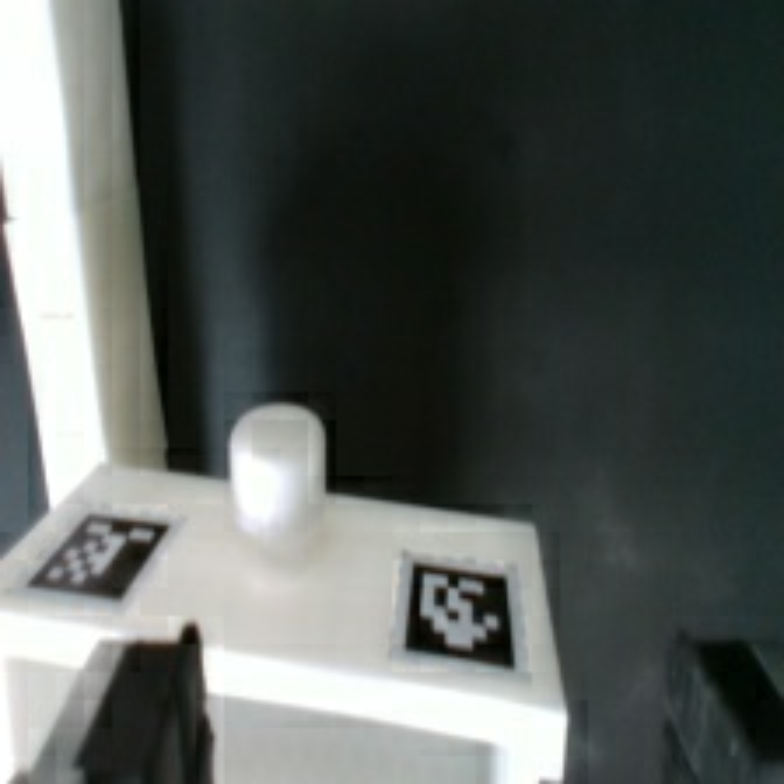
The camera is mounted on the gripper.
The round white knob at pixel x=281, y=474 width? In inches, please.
0.7in

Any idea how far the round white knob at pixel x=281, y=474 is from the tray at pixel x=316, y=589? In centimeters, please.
1.7cm

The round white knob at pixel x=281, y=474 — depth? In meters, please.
0.103m

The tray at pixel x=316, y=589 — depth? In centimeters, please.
11.2cm

